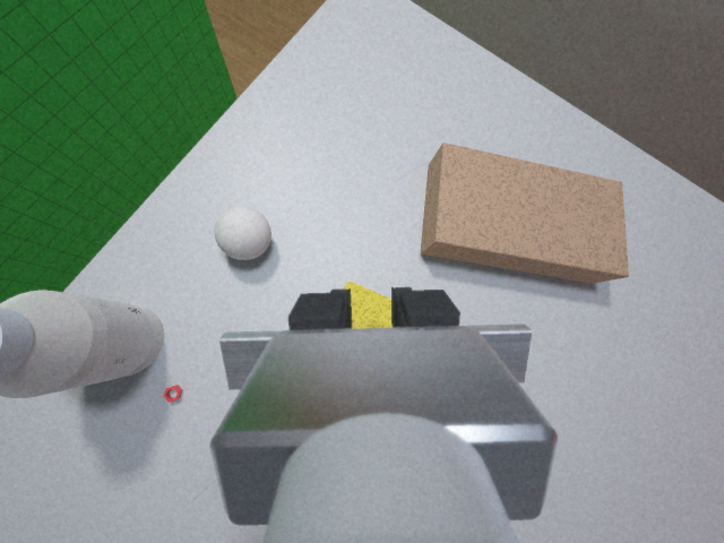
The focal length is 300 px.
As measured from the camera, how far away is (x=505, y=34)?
457 millimetres

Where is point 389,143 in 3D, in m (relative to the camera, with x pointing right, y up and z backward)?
(0.026, 0.121, -0.281)

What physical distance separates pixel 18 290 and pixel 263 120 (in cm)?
54.5

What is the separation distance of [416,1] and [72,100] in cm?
52.9

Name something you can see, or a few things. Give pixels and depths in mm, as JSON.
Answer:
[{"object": "bottle", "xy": [72, 342], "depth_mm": 142}, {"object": "nut", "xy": [178, 393], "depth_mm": 209}, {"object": "ball", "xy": [242, 233], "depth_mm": 205}, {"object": "box", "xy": [524, 216], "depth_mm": 244}]

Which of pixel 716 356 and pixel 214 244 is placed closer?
pixel 214 244

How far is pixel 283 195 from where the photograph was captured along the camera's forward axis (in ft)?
0.837

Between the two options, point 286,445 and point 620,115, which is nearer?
point 286,445

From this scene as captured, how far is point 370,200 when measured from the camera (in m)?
0.266

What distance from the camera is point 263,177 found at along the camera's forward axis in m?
0.256

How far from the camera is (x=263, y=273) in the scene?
23.9cm

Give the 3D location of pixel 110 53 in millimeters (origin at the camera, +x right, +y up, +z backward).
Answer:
(-350, 303, -414)

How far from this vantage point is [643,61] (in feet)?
1.315

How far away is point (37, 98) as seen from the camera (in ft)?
1.216

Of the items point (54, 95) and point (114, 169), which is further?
point (114, 169)

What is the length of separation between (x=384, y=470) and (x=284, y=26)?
159.4 cm

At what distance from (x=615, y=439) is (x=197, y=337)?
35.5cm

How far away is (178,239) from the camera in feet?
0.771
